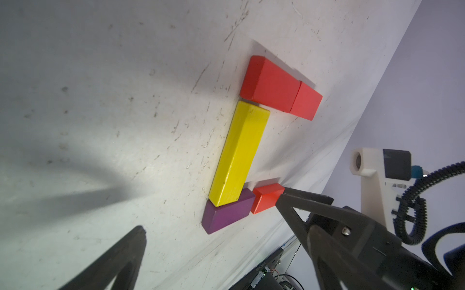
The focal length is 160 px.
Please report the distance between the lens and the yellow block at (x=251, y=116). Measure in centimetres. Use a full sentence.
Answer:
The range from the camera to the yellow block at (x=251, y=116) is 12.6 cm.
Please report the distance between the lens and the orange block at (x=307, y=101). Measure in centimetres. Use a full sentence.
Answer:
The range from the camera to the orange block at (x=307, y=101) is 17.0 cm.
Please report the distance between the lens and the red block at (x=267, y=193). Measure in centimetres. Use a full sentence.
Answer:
The range from the camera to the red block at (x=267, y=193) is 20.5 cm.
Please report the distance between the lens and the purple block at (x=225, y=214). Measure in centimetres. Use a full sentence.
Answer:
The range from the camera to the purple block at (x=225, y=214) is 16.1 cm.
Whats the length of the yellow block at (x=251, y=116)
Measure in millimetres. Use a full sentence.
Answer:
The physical length of the yellow block at (x=251, y=116) comes to roughly 88 mm.
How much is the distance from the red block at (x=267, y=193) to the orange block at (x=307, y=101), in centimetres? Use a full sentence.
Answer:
The red block at (x=267, y=193) and the orange block at (x=307, y=101) are 11.2 cm apart.
